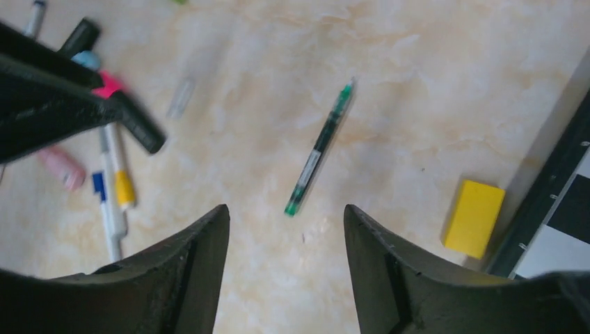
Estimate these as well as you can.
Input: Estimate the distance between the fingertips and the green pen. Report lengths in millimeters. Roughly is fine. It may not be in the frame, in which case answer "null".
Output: 109mm
